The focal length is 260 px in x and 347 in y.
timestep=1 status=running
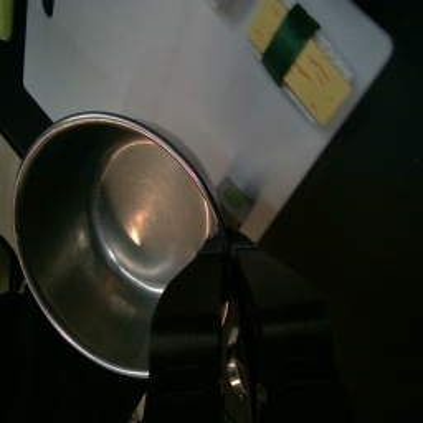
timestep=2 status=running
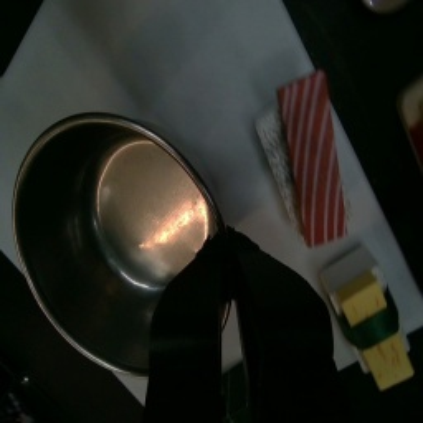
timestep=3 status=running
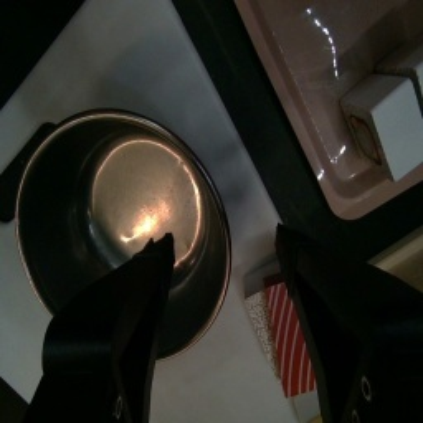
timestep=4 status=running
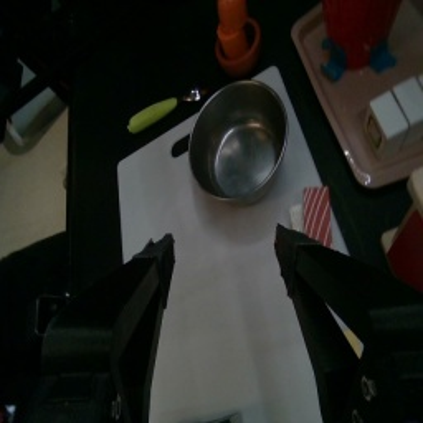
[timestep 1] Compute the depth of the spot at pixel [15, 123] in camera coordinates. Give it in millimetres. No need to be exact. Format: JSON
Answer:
{"value_mm": 426}
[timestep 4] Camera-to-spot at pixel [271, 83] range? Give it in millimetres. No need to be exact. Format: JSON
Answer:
{"value_mm": 378}
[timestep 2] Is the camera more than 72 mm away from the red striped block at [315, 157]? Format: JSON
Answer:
{"value": true}
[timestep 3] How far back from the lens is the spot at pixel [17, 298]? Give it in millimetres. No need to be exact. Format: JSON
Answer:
{"value_mm": 224}
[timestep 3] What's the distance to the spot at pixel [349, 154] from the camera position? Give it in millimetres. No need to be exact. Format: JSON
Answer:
{"value_mm": 182}
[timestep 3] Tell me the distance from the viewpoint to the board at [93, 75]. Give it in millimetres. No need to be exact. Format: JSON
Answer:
{"value_mm": 173}
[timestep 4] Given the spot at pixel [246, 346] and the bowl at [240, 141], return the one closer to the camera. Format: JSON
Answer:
{"value": "spot at pixel [246, 346]"}
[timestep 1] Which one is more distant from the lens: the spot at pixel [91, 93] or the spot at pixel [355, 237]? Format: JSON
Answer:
{"value": "spot at pixel [91, 93]"}
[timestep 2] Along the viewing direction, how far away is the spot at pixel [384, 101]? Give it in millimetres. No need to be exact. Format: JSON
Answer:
{"value_mm": 171}
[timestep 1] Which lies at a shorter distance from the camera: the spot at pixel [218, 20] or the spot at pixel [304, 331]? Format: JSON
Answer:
{"value": "spot at pixel [304, 331]"}
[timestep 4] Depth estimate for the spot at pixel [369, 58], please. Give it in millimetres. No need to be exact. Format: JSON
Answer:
{"value_mm": 324}
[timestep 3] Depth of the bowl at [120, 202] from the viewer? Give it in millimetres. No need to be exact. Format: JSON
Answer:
{"value_mm": 193}
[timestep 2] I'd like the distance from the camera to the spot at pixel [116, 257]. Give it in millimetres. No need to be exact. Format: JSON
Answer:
{"value_mm": 170}
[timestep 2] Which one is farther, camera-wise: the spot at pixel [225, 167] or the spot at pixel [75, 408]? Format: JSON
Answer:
{"value": "spot at pixel [75, 408]"}
